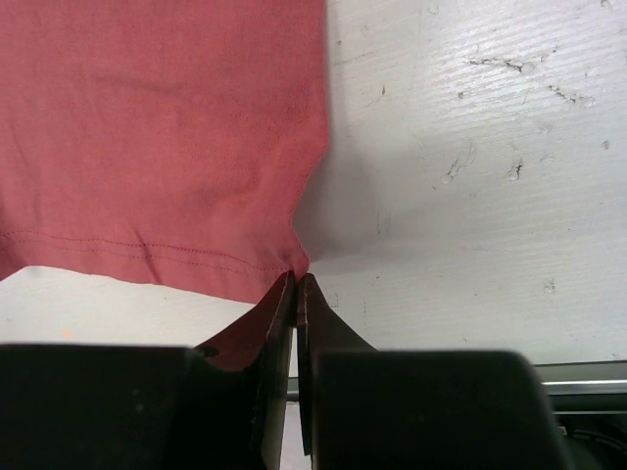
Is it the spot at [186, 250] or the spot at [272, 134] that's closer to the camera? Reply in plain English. The spot at [186, 250] and the spot at [272, 134] differ in depth, and the closer of them is the spot at [272, 134].
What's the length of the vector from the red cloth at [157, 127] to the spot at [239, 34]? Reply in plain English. Measured in 3D, the distance from the red cloth at [157, 127] to the spot at [239, 34] is 50 millimeters.
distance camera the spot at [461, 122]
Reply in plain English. The z-distance from the camera to the spot at [461, 122] is 127 millimeters.
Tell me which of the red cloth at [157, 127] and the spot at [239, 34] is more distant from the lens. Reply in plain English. As for the red cloth at [157, 127] and the spot at [239, 34], the farther away is the red cloth at [157, 127].
